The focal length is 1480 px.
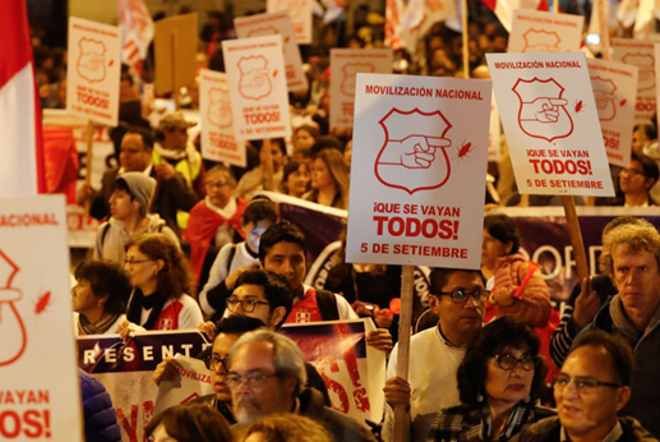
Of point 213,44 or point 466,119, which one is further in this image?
point 213,44

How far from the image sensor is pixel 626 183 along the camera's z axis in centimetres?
986

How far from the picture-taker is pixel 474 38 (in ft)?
76.3

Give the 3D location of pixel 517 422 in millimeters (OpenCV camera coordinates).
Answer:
(658, 705, 5155)

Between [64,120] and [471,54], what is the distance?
273 inches

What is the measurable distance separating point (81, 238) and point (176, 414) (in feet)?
29.3

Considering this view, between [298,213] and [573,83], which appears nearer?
[573,83]

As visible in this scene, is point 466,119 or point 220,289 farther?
point 220,289

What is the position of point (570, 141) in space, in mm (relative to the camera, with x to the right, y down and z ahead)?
(1155, -384, 7063)

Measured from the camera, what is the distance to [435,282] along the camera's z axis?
6051 mm

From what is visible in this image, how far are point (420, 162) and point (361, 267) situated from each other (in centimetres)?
240

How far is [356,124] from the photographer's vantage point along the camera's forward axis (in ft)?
20.1

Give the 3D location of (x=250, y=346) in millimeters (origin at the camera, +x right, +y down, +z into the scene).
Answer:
(-266, 423, 4973)

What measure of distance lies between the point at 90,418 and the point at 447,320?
58.2 inches

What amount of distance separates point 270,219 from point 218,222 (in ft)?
5.44

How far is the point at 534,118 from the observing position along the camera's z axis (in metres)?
7.16

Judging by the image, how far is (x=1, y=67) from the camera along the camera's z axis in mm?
4847

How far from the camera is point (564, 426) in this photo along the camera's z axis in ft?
15.5

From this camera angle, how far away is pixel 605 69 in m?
10.1

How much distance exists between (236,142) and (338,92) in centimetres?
142

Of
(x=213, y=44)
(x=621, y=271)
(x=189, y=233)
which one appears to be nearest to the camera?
(x=621, y=271)

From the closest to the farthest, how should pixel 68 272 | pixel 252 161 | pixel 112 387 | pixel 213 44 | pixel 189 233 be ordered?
pixel 68 272
pixel 112 387
pixel 189 233
pixel 252 161
pixel 213 44

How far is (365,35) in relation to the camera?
24347 mm
